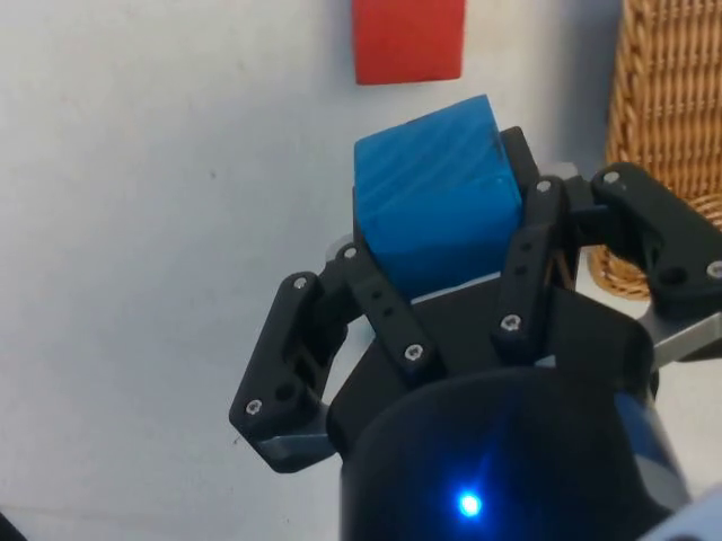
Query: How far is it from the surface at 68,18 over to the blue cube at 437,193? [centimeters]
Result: ~26.4 centimeters
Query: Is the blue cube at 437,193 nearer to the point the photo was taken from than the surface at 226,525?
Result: yes
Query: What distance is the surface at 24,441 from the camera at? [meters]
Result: ~0.552 meters
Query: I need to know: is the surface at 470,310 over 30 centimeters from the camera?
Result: no
